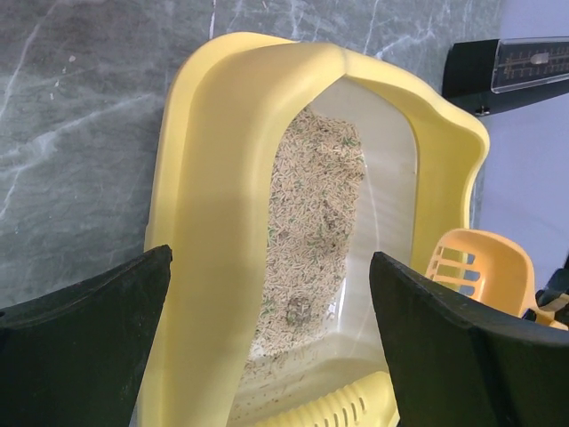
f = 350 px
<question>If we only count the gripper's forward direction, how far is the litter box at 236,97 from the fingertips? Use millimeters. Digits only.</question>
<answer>84</answer>
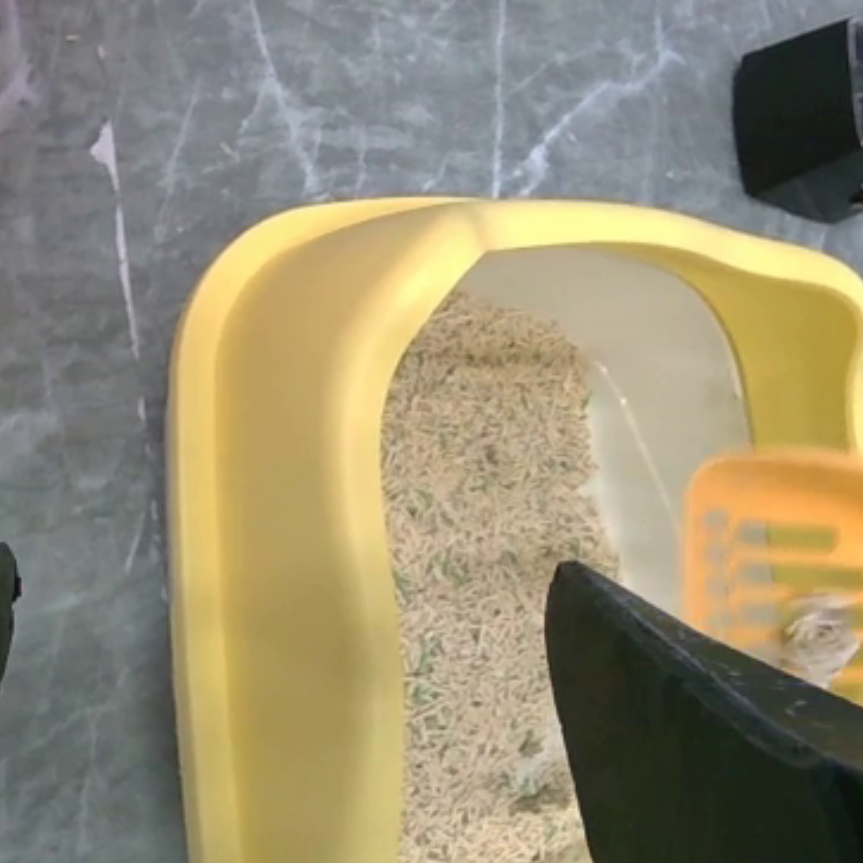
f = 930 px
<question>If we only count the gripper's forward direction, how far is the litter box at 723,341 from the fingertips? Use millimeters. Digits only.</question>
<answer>216</answer>
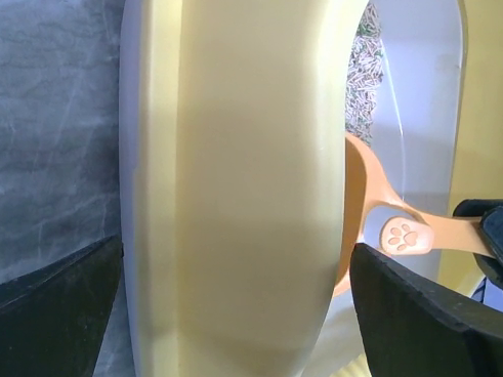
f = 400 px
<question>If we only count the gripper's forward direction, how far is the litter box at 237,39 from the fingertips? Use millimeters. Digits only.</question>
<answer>31</answer>
